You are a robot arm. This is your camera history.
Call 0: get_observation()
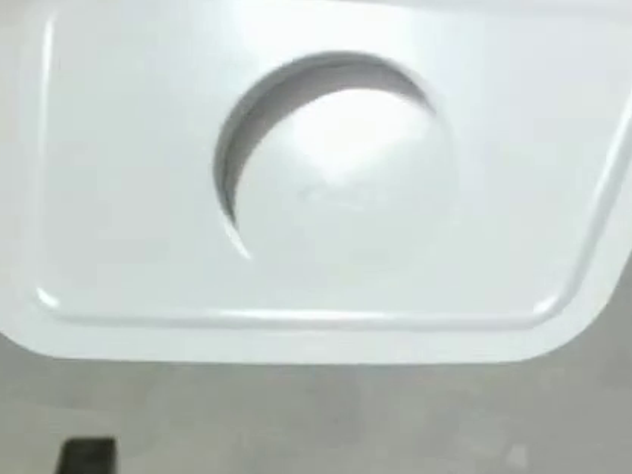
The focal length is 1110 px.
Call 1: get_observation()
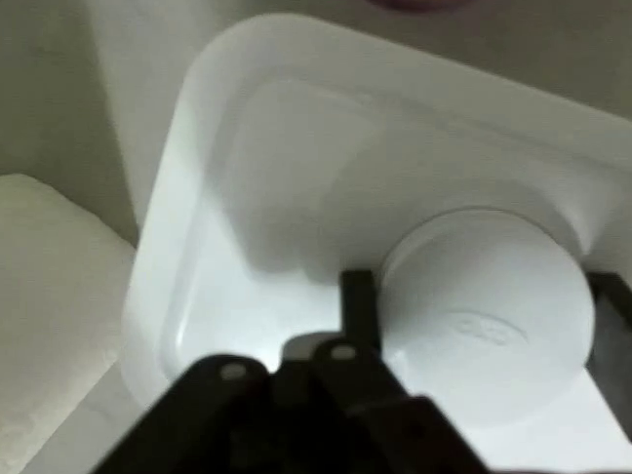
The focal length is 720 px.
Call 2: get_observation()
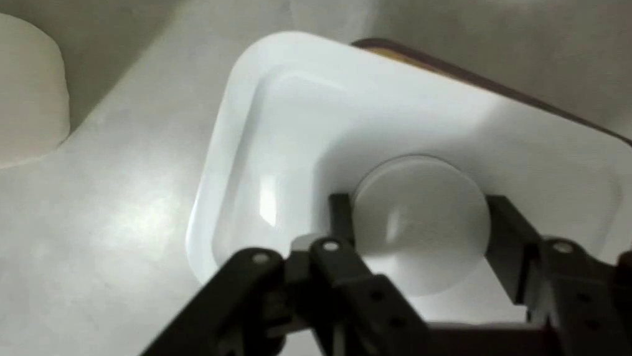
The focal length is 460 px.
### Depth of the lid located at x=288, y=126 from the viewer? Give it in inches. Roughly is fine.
7 in.

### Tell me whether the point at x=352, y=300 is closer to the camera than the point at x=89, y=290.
yep

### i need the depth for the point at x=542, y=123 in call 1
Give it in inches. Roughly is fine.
Maybe 7 in.

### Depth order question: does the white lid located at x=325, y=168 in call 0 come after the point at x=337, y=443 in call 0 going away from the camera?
nope

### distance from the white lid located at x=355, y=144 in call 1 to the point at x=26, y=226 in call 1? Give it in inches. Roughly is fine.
I get 7 in.

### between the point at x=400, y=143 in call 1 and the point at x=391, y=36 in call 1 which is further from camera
The point at x=391, y=36 in call 1 is the farther one.

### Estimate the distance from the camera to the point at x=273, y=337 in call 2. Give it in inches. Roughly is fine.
Estimated at 5 in.

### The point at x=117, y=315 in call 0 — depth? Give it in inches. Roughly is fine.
Estimated at 12 in.

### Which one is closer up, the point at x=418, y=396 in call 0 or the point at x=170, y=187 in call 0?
The point at x=170, y=187 in call 0.

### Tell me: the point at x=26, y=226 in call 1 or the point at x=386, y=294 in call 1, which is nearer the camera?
The point at x=386, y=294 in call 1 is closer.

